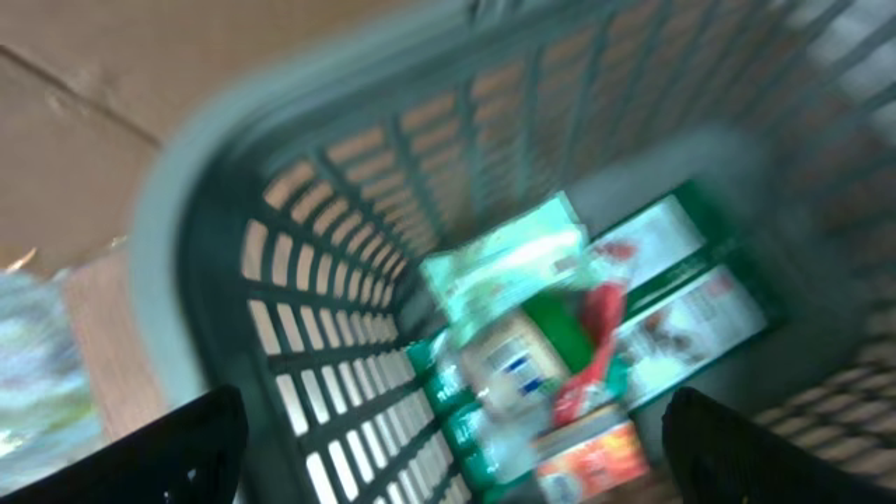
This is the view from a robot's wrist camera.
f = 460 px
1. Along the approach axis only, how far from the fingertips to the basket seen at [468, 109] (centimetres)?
About 15.7 centimetres.
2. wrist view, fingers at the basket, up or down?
Up.
